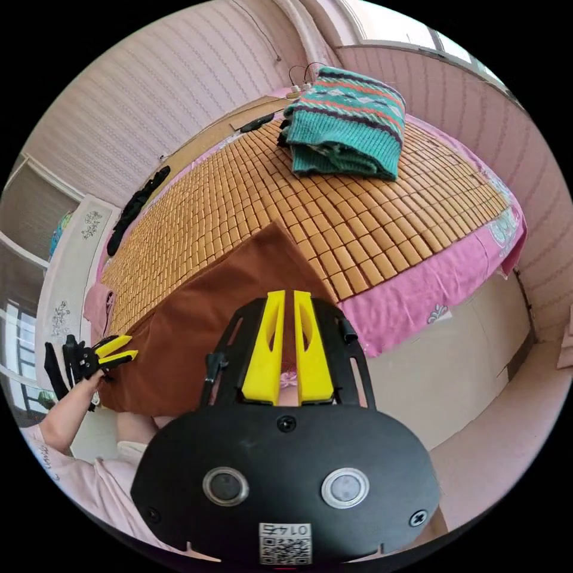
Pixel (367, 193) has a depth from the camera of two hundred thirty-four millimetres.
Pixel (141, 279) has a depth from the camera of four hundred twenty-one millimetres.
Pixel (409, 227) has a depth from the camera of one hundred ninety-seven millimetres.
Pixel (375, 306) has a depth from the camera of one hundred ninety-four millimetres.
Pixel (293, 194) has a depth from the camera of two hundred eighty-five millimetres.
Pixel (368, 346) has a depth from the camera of one hundred ninety-seven millimetres.
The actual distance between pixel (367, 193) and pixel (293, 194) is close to one hundred thirty-six millimetres.
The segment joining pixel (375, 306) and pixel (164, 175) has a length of one thousand two hundred one millimetres.
